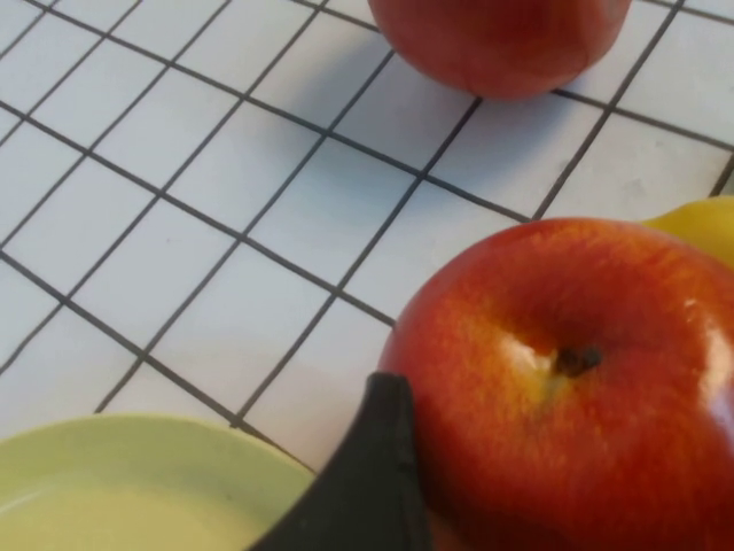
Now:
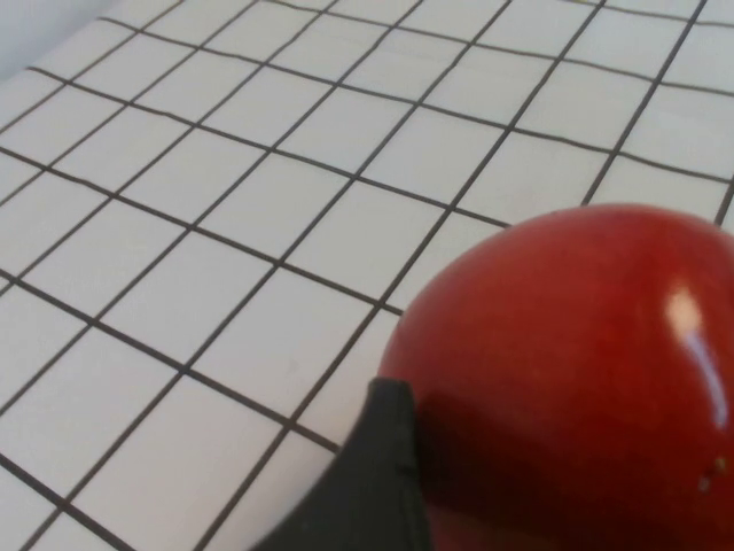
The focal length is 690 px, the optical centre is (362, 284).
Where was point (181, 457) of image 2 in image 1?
[246, 35]
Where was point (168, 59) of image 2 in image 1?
out of view
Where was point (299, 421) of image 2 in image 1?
[329, 7]
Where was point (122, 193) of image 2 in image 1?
out of view
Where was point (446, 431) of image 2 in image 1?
moved
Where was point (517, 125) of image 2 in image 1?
out of view
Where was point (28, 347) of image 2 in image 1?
out of view
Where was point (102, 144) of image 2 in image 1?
out of view
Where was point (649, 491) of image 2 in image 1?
out of view
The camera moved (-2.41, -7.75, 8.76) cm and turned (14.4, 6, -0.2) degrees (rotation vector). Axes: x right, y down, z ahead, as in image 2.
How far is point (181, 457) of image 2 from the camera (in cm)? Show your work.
Match in image 1: (246, 35)
Lens distortion: small
With the camera's turn undone = (246, 35) rotated by (-14.4, -6, 0.2) degrees = (179, 215)
Shift in y = 215 - 457 = -242 px
Pixels from centre = 215 - 284 = -69 px
Depth = (focal length · move down - pixels from centre · move ahead) / shift = (690 · (-7.75) - (-69) · 8.76) / (-242) = (-5347.5 - (-604.44)) / (-242) = -4743.06 / (-242) = 19.6 cm
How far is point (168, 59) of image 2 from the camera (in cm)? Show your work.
Match in image 1: out of view, so can't triangulate
Depth by eye ≈ 33.9 cm
